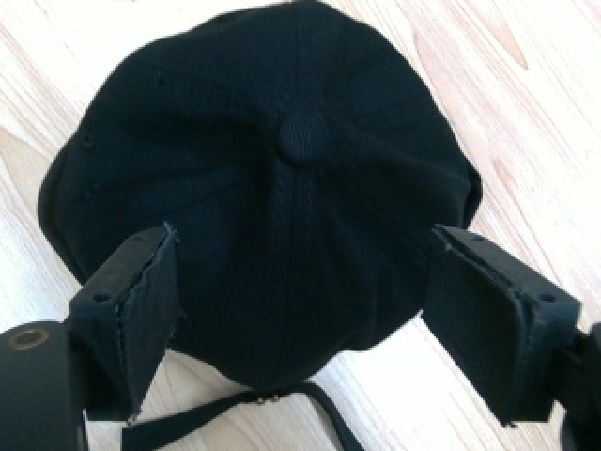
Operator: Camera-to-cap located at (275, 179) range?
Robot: ~0.127 metres.
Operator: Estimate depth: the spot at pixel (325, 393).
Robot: ~0.226 metres.
